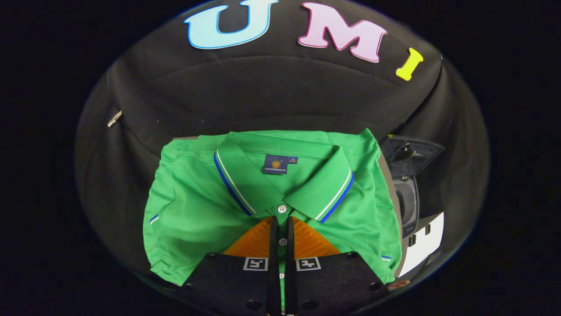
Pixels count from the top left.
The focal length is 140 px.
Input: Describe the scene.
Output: A green polo shirt with striped collar edges lies on a dark fabric surface, with a two-fingered gripper with orange parts at its lower edge. Above it are the colourful letters U, M and I in blue, pink and yellow. Some black and white items sit at the right side, and the round wide-angle view is surrounded by black.
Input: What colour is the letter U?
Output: Light blue
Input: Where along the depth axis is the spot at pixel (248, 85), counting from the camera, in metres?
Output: About 0.494m.
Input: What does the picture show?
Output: A gripper is positioned at a green polo shirt on a dark surface, below the colourful letters U, M and I.
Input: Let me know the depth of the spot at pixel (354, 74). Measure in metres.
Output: About 0.456m.
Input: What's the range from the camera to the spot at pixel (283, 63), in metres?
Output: About 0.415m.
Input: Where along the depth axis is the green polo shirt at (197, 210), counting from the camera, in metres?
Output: About 0.150m.
